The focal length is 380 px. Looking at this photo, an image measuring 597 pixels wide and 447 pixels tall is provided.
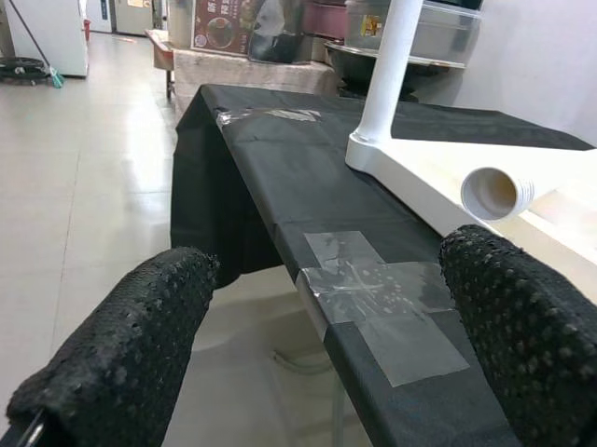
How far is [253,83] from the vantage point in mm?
1262

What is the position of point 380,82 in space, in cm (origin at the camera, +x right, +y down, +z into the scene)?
(8.6, -16.0, 43.4)

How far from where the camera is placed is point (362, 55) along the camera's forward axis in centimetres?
104.6

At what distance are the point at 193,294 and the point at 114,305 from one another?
0.023 meters

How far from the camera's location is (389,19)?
1.363 feet

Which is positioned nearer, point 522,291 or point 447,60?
point 522,291

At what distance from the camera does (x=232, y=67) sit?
1.211 meters

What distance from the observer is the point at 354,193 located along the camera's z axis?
1.324ft

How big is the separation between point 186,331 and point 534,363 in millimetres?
68

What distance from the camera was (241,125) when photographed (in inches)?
21.39

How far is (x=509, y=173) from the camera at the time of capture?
0.291 m

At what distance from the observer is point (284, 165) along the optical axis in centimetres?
44.1

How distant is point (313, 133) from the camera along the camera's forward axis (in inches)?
22.30

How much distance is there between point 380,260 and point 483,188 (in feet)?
0.374

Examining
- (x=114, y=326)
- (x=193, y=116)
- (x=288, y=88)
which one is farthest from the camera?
(x=288, y=88)

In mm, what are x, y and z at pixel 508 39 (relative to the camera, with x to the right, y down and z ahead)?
(545, -489, 1019)

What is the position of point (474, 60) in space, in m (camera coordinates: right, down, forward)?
(0.498, -0.477, 1.117)

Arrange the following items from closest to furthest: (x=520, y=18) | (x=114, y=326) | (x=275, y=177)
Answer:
(x=114, y=326) → (x=275, y=177) → (x=520, y=18)

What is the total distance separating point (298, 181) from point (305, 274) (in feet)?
0.524

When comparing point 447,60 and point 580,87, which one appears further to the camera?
point 447,60

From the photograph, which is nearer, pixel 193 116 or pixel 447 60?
pixel 193 116

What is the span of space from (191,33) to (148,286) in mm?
1270

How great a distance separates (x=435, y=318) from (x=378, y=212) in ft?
0.481
